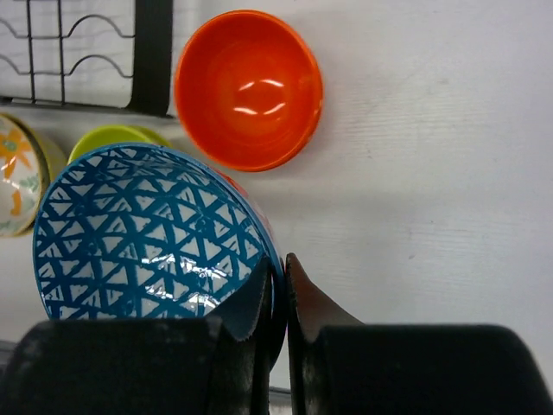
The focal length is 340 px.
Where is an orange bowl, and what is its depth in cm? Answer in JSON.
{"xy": [248, 82], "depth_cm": 27.8}
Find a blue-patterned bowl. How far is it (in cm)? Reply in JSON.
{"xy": [144, 233], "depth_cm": 17.4}
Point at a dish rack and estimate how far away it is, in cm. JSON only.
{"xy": [149, 75], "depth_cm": 28.0}
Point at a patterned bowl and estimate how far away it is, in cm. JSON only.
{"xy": [23, 170], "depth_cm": 36.7}
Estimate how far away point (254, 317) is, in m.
0.080
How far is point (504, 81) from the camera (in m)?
0.266
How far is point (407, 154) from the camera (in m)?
0.290
